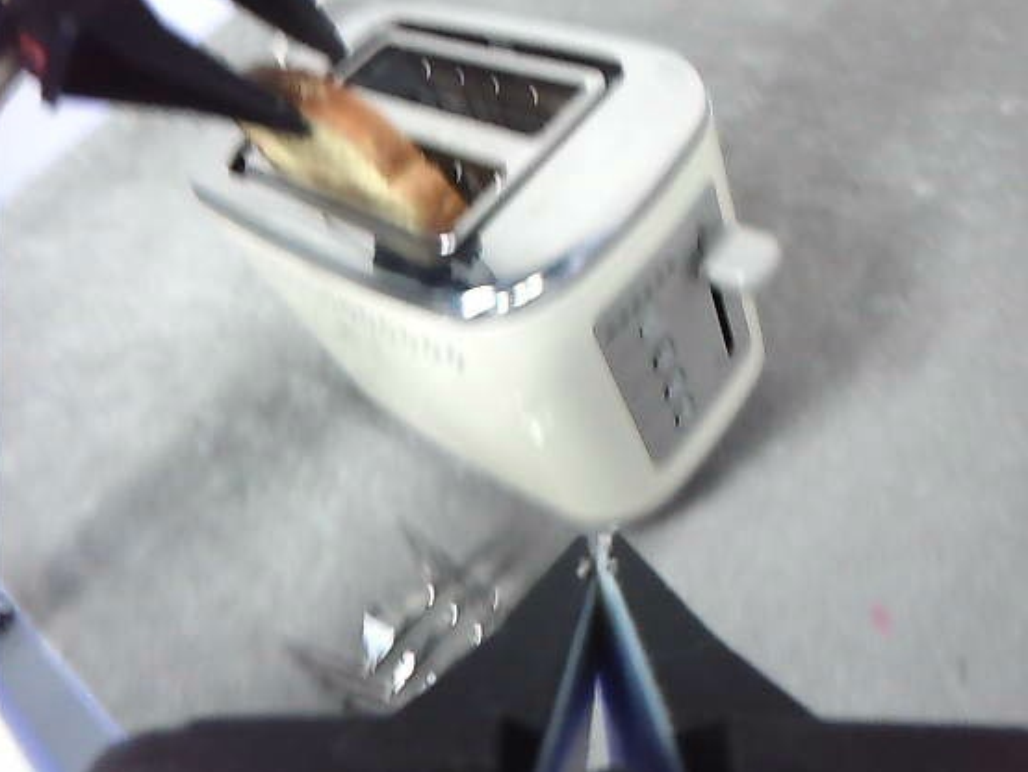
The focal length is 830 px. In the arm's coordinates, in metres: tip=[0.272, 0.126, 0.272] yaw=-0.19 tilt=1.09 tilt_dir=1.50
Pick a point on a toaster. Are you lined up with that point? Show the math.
Toaster: pixel (550, 323)
Going straight down, the gripper lands: below the picture
Error right in the picture: about -0.039 m
Error up in the picture: about 0.156 m
Picture right, in the arm's axes = (cos(yaw), sin(yaw)) = (cos(-0.19), sin(-0.19)) = (0.982, -0.189)
Picture up, in the arm's axes = (-sin(yaw), cos(yaw)) = (0.189, 0.982)
Move = error right * picture right + error up * picture up = -0.039 * (0.982, -0.189) + 0.156 * (0.189, 0.982) = (-0.009, 0.161) m
New position = tip + move = (0.272, 0.126) + (-0.009, 0.161) = (0.263, 0.287) m
Distance to move = sqrt((-0.009)^2 + 0.161^2) = 0.161 m
Lined up (within 0.02 m)? 0.161 >= 0.02, so no
